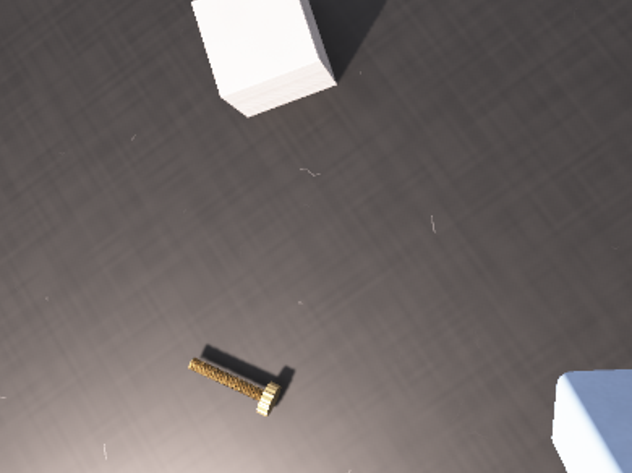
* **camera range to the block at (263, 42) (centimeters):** 35.2
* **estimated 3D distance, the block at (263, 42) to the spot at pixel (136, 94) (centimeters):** 8.7
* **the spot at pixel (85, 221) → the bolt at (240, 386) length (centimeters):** 11.0
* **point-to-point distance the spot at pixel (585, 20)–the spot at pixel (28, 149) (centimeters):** 26.9
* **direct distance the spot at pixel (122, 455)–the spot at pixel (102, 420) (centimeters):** 1.9
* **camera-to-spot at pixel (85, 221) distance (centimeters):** 40.9
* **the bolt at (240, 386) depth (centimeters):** 38.1
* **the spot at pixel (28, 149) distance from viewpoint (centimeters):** 41.7
